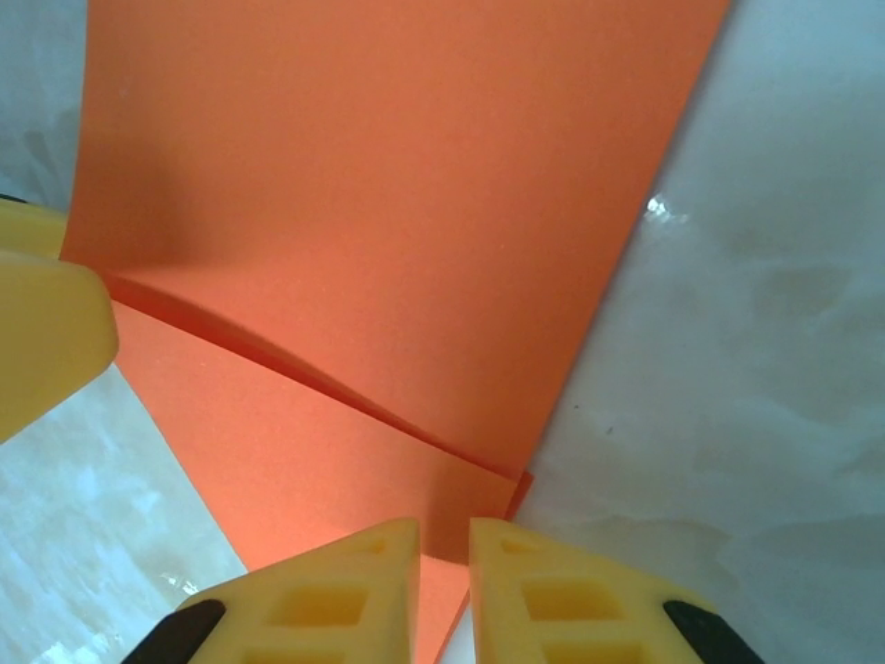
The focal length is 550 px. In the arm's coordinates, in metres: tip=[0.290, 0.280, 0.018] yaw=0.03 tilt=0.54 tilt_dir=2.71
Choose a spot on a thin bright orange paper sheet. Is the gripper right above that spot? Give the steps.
Thin bright orange paper sheet: at (382, 197)
Going straight down, the gripper lands at: (459, 529)
Gap right in the picture ~ -0.010 m
Gap up in the picture ~ 0.057 m
Picture right, in the arm's axes = (cos(yaw), sin(yaw)) = (cos(0.03), sin(0.03)) = (1.000, 0.030)
Picture up, in the arm's axes = (-sin(yaw), cos(yaw)) = (-0.030, 1.000)
Move = gap right * picture right + gap up * picture up = -0.010 * (1.000, 0.030) + 0.057 * (-0.030, 1.000) = (-0.012, 0.057) m
Goal = tip + move = (0.290, 0.280) + (-0.012, 0.057) = (0.278, 0.337) m
Length of the move = sqrt((-0.012)**2 + 0.057**2) = 0.058 m
Lined up (within 0.02 m)? 0.058 >= 0.02, so no
